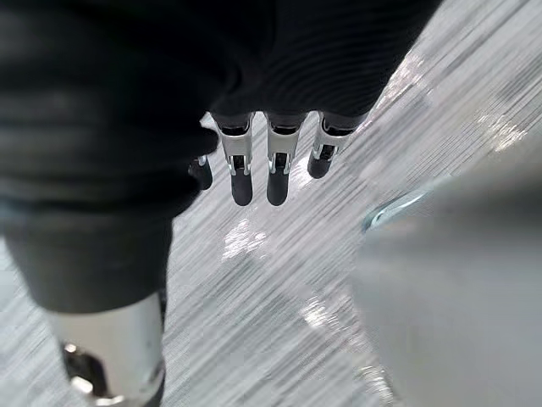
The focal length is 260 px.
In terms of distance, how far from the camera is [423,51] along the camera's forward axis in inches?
20.60

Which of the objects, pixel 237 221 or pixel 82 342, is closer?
pixel 82 342

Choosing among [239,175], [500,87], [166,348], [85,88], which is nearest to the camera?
[85,88]

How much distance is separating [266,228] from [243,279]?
122mm

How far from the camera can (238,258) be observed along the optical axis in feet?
1.85

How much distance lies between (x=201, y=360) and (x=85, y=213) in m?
0.62

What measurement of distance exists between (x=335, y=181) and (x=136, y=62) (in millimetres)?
521

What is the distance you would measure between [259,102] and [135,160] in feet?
0.12

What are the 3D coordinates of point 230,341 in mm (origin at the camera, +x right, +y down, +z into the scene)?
(-71, 277, 547)

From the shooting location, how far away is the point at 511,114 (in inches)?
18.38

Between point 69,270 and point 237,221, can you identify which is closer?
point 69,270

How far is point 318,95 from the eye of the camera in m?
0.07

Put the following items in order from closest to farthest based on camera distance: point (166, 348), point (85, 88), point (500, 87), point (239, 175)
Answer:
1. point (85, 88)
2. point (239, 175)
3. point (500, 87)
4. point (166, 348)

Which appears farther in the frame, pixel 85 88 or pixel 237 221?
pixel 237 221

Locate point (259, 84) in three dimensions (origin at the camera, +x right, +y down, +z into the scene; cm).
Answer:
(-0.1, -3.0, 6.0)

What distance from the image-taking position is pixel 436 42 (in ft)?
1.70

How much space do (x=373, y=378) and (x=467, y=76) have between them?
0.60 meters

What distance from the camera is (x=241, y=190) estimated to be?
0.17m

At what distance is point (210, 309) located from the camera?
0.57 metres

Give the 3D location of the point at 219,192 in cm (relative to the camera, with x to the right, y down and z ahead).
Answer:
(-10.3, -4.6, 59.7)

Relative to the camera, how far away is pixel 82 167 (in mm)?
40

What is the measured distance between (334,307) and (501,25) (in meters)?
0.65

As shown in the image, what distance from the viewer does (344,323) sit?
1.609 feet
